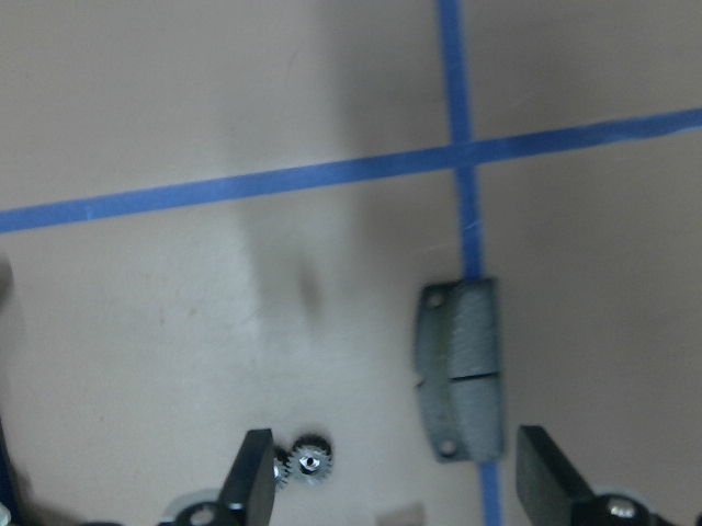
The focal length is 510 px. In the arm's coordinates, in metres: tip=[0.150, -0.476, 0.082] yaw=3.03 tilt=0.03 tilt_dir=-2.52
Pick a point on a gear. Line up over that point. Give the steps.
Gear: at (310, 460)
Spot straight below the gripper: (376, 366)
Gap right in the picture ≈ -0.034 m
Gap up in the picture ≈ -0.048 m
Picture right, in the arm's axes = (cos(yaw), sin(yaw)) = (cos(3.03), sin(3.03)) = (-0.994, 0.111)
Picture up, in the arm's axes = (-sin(yaw), cos(yaw)) = (-0.111, -0.994)
Move = gap right * picture right + gap up * picture up = -0.034 * (-0.994, 0.111) + (-0.048) * (-0.111, -0.994) = (0.039, 0.044) m
New position = tip + move = (0.150, -0.476) + (0.039, 0.044) = (0.189, -0.432) m
Length of the move = sqrt(0.039^2 + 0.044^2) = 0.059 m
Lined up already (within 0.02 m)? 0.059 >= 0.02, so no
